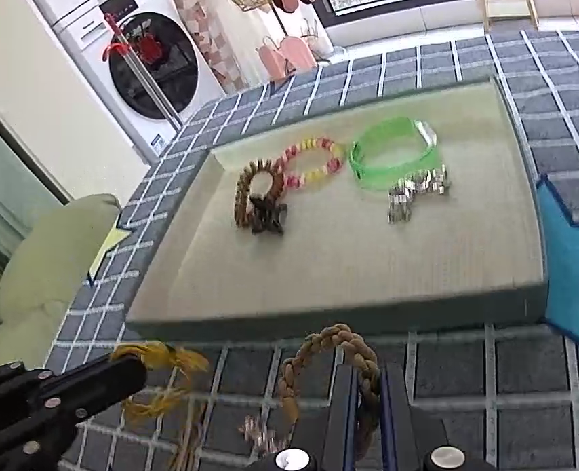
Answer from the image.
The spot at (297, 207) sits 33.5 cm from the camera.
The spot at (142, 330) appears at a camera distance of 29.7 cm.
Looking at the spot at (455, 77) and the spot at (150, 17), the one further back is the spot at (150, 17).
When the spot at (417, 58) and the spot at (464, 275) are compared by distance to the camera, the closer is the spot at (464, 275).
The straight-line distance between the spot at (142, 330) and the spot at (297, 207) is 15.4 cm.
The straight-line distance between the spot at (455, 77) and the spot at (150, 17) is 163.6 cm.
